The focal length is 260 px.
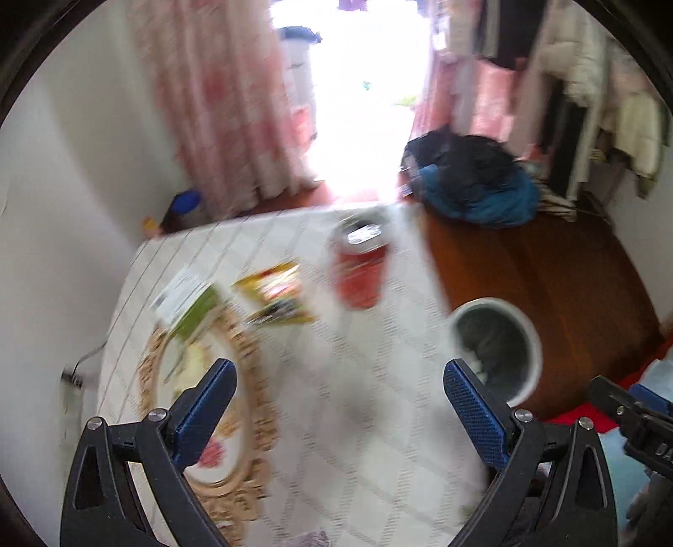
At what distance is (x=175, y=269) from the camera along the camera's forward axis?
16.11 inches

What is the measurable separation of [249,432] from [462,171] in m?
0.996

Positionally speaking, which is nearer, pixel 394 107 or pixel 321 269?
pixel 321 269

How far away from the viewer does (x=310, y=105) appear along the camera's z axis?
52.83 inches

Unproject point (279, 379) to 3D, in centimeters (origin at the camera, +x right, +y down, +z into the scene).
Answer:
(-7.2, 11.5, 30.1)

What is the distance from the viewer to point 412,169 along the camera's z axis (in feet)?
3.405

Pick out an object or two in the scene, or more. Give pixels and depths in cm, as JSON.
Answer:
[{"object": "white quilted table", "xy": [358, 420], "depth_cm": 26.9}]

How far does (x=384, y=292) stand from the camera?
0.360m

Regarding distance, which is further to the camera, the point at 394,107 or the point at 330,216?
the point at 394,107

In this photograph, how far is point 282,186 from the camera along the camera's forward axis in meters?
1.151

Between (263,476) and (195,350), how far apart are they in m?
0.196

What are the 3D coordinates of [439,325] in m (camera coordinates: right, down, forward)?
(0.139, 0.053, 0.329)

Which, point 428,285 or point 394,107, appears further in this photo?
point 394,107

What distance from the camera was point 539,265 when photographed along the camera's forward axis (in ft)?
2.833

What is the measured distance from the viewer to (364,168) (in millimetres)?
1285

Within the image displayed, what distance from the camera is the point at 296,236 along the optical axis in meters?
0.427

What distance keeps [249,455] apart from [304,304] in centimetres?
21.6

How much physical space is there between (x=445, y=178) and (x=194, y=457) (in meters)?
1.021
